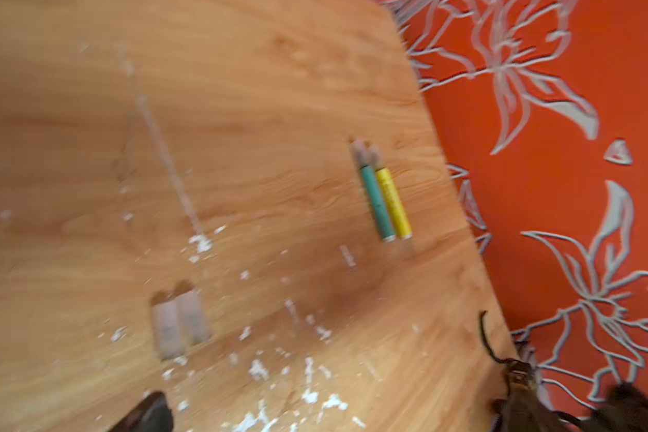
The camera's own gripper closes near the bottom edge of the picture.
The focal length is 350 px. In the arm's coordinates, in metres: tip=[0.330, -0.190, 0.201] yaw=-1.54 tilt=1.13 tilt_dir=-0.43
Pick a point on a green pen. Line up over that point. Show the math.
Green pen: at (375, 203)
Going straight down, the gripper lands at: (120, 410)
Error right in the picture ≈ 0.252 m
Error up in the picture ≈ 0.223 m
Picture right, in the arm's axes = (cos(yaw), sin(yaw)) = (cos(-1.54), sin(-1.54)) = (0.031, -1.000)
Picture up, in the arm's axes = (-sin(yaw), cos(yaw)) = (1.000, 0.031)
Move = error right × picture right + error up × picture up = 0.252 × (0.031, -1.000) + 0.223 × (1.000, 0.031) = (0.231, -0.245) m
Target = tip + move = (0.330, -0.190) + (0.231, -0.245) = (0.561, -0.435) m
Distance to move = √(0.231² + (-0.245)²) = 0.337 m
Lined up before the move (within 0.02 m)? 0.337 ≥ 0.02, so no
